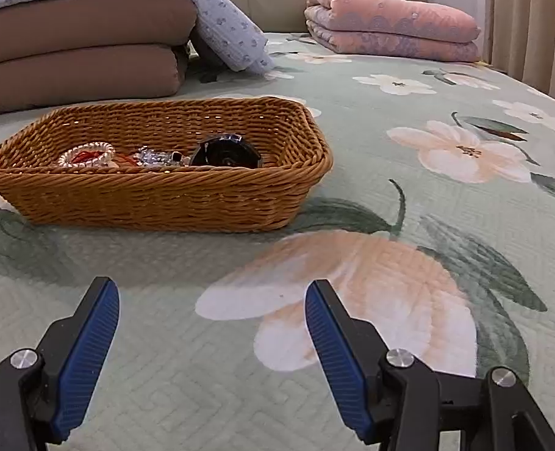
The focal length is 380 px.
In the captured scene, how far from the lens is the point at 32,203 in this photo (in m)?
0.26

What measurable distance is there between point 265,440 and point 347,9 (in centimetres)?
124.9

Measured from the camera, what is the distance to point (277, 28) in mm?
1577

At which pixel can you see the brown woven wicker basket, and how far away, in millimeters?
(155, 204), 263 millimeters

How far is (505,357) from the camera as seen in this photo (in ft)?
0.62

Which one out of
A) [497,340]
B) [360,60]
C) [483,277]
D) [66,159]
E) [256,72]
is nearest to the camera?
[497,340]

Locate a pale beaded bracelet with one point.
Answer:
(88, 154)

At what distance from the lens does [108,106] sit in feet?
1.24

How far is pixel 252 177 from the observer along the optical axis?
9.41 inches

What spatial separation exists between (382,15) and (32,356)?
132.3 centimetres

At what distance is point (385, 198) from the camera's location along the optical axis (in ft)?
1.12

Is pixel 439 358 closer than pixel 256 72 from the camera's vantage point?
Yes

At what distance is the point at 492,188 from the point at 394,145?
14.1 cm

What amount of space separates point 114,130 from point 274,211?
0.23m

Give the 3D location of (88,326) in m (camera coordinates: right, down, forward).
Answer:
(-0.047, 0.027, 0.084)

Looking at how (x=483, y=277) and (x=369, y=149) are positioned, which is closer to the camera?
(x=483, y=277)

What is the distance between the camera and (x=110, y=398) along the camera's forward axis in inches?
6.43

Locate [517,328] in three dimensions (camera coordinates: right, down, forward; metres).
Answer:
(0.164, 0.072, 0.208)

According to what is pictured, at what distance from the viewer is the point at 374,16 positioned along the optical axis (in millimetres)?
1091
